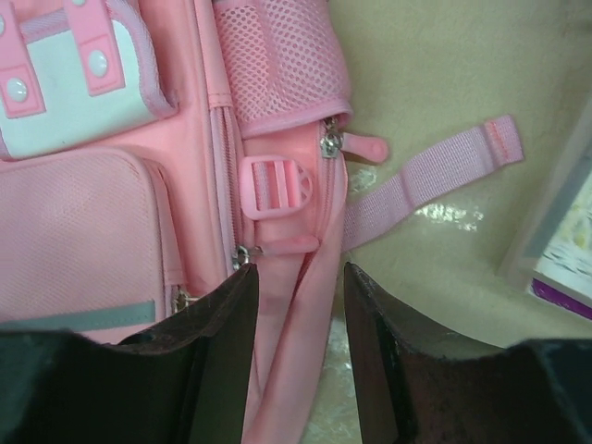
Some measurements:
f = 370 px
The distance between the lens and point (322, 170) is 200 mm.
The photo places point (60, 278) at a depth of 187 mm.
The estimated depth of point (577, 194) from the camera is 127 mm.
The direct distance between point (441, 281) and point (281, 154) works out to 115 mm.
